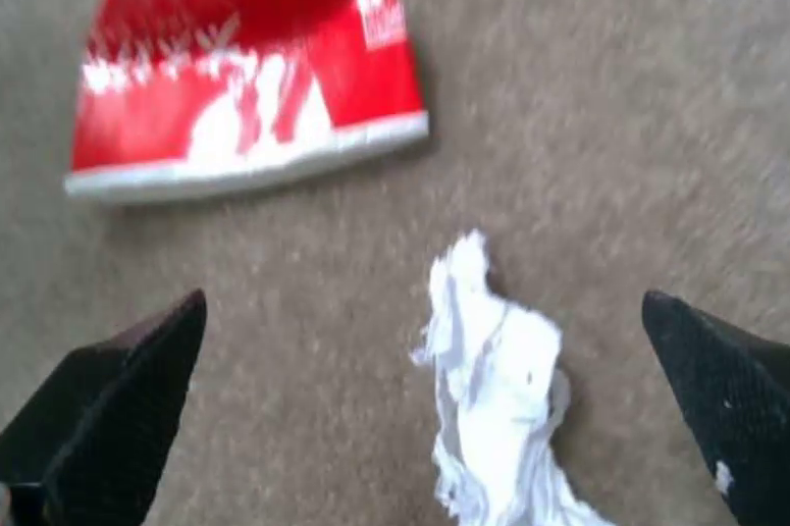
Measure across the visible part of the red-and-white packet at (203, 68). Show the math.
Actual size ≈ 16.1 cm
Edge pixels: (83, 68), (414, 68)
Size in pixels = 414 − 83 = 331 px
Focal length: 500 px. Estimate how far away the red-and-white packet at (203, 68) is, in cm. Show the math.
Depth = focal length × actual size ÷ size in pixels = 500 × 16.1 ÷ 331 = 24.3 cm
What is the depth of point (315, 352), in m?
0.22
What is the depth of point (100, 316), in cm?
23.9
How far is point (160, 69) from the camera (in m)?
0.24
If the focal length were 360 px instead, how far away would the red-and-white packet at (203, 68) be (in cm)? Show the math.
Depth = focal length × actual size ÷ size in pixels = 360 × 16.1 ÷ 331 = 17.5 cm
